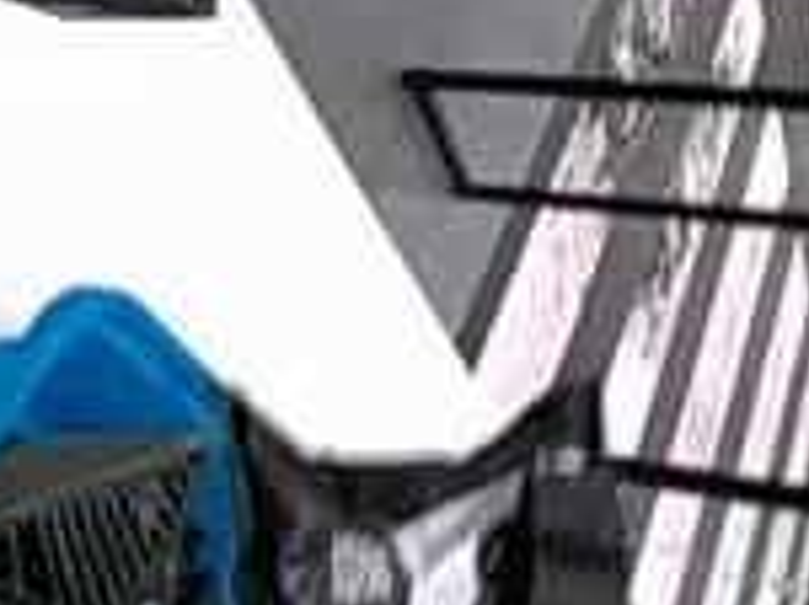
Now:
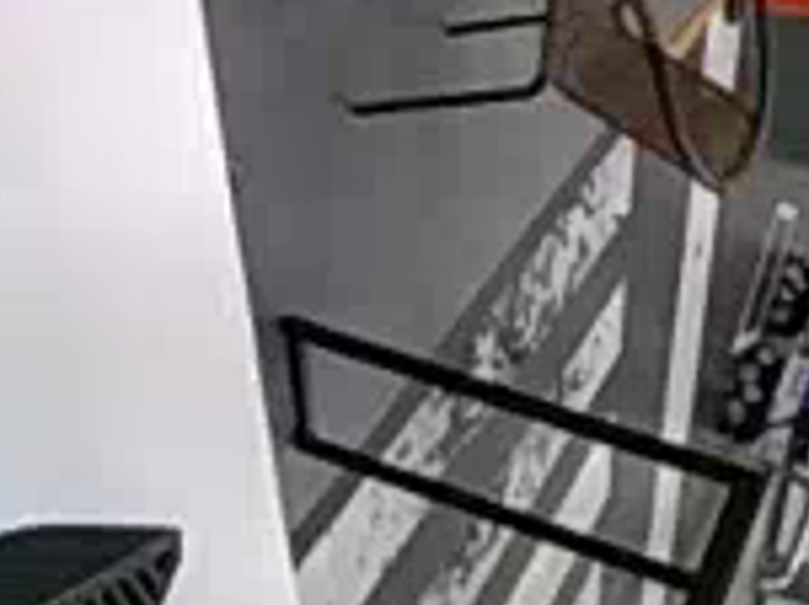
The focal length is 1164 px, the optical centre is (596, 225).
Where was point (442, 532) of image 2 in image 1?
[631, 247]
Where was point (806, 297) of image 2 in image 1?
out of view
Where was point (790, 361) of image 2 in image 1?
out of view
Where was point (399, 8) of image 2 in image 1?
out of view
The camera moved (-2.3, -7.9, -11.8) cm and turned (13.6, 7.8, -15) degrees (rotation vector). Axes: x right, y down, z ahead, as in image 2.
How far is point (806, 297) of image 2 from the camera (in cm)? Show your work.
Match in image 1: out of view, so can't triangulate
Estimated depth ≈ 948.4 cm
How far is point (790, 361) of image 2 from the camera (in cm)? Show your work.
Match in image 1: out of view, so can't triangulate
Estimated depth ≈ 895.6 cm
